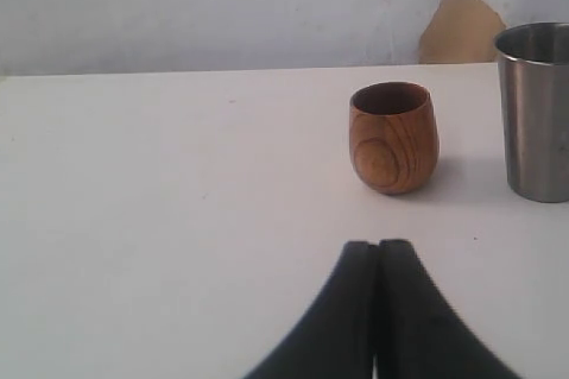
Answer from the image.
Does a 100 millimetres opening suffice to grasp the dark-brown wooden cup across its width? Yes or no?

Yes

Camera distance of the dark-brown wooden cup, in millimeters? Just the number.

443

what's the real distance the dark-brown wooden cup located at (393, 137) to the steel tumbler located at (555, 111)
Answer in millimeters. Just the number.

118

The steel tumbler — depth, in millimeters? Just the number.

408

